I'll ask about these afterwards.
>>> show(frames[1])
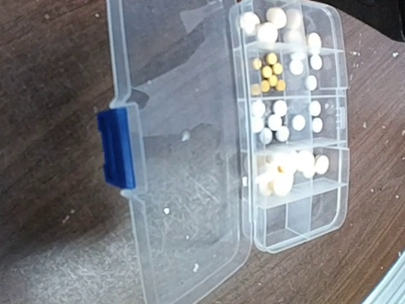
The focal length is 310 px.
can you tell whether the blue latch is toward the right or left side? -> left
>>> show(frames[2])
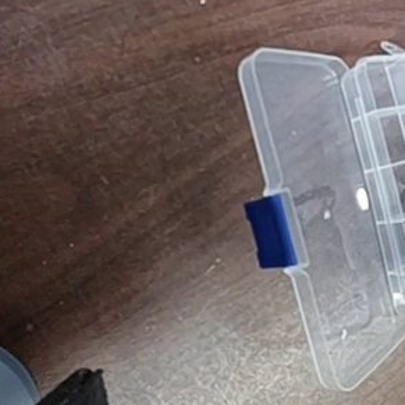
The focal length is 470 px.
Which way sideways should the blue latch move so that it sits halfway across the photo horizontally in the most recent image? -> left
